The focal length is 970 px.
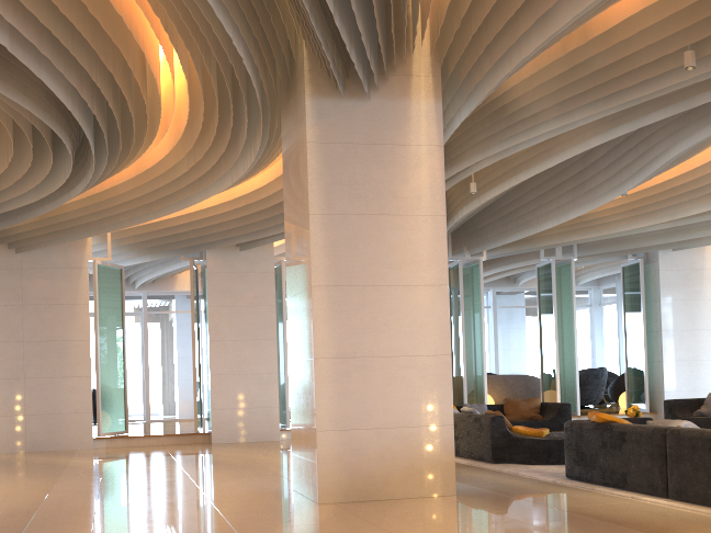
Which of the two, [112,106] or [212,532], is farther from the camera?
[112,106]

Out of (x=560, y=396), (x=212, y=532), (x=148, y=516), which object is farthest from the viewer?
(x=560, y=396)

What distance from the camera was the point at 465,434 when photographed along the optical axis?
1211 centimetres

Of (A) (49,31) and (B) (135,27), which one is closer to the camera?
(A) (49,31)

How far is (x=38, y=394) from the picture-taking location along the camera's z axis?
56.1 feet

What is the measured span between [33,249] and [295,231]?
9.27 metres

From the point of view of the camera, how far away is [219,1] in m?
6.75

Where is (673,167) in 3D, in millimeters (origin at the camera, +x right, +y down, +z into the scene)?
(4362, -1352, 13540)

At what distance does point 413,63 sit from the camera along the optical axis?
888 centimetres

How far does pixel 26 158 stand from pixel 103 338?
21.8 feet

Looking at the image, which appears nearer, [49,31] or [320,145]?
[49,31]

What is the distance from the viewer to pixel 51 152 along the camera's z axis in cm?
1107

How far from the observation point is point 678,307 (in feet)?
65.7

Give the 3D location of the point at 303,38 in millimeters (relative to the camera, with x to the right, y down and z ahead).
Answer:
(-435, -1889, 8348)

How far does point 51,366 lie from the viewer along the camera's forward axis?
17207 millimetres

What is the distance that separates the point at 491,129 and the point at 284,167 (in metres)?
2.47

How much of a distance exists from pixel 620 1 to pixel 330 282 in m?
3.26

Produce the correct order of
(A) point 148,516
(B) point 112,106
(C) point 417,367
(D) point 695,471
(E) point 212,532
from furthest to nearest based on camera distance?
(B) point 112,106
(C) point 417,367
(A) point 148,516
(D) point 695,471
(E) point 212,532

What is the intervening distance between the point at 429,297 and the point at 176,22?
3.11 metres

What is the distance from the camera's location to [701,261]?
66.5ft

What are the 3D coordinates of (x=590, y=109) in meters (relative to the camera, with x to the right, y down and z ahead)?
(2.23, -1.48, 9.41)

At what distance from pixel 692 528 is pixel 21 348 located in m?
13.6

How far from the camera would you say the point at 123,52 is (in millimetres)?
8337
